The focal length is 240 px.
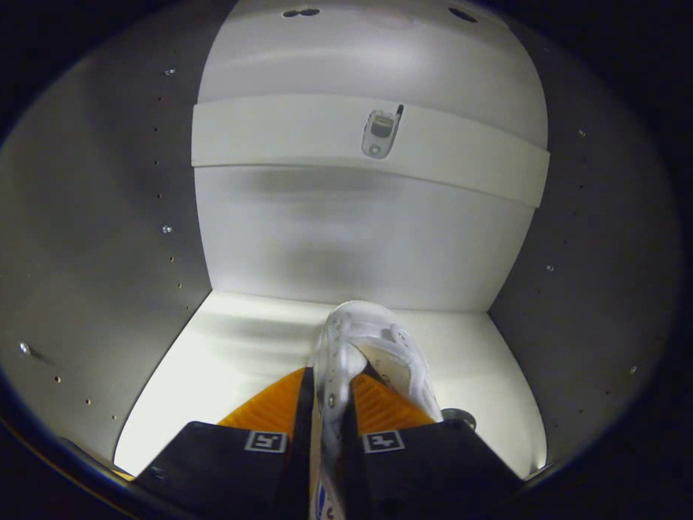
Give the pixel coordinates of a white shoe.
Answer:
(381, 347)

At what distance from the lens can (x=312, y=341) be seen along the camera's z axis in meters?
0.20

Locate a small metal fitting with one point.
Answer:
[461,418]

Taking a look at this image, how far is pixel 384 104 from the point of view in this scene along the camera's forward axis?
166mm

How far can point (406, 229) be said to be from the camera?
0.23m

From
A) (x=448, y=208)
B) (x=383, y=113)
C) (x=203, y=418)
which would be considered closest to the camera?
(x=203, y=418)

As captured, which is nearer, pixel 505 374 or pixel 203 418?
pixel 203 418

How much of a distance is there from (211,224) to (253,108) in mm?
140

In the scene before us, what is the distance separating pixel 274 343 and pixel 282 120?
0.733 feet

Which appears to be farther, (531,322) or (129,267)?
(531,322)

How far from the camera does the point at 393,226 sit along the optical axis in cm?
22.7

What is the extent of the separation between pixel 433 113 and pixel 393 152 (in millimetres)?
58

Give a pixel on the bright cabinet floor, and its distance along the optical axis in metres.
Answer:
[220, 361], 0.167 metres

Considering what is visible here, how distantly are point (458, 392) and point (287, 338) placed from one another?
16.2 cm

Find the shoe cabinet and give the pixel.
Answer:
(92,234)

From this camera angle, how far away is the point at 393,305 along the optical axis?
27.8cm

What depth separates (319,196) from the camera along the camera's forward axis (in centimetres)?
21.2

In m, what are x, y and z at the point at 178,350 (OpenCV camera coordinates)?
(-0.149, 0.092, 0.166)

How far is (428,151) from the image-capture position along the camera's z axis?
0.614 ft

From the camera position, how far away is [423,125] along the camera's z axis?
174 millimetres

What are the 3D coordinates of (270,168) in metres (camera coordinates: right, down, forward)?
(-0.066, -0.094, 0.197)
